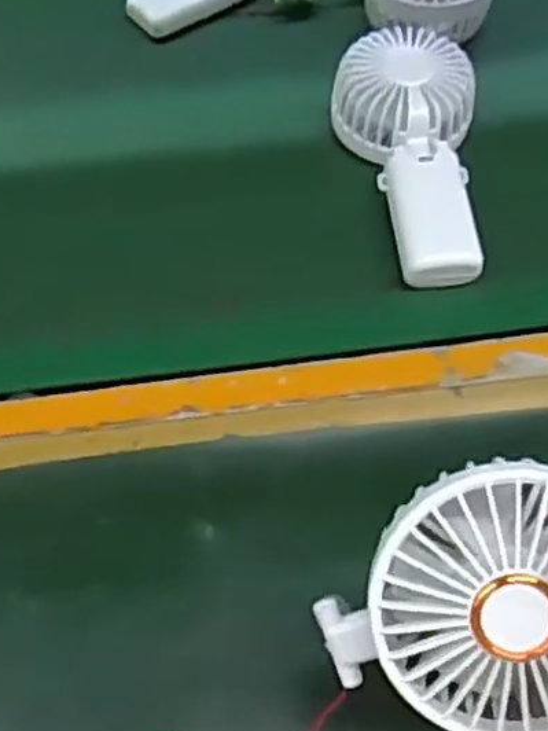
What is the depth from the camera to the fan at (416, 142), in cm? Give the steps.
Opposite edges: (399, 26), (412, 288)
Physical size across the line of sight ≈ 15.9 cm
Size in the image = sqrt((412 - 399)^2 + (288 - 26)^2) = 262 px
Focal length ≈ 870 px
Distance = focal length * physical size / size in the image = 870 * 15.9 / 262 = 52.8 cm
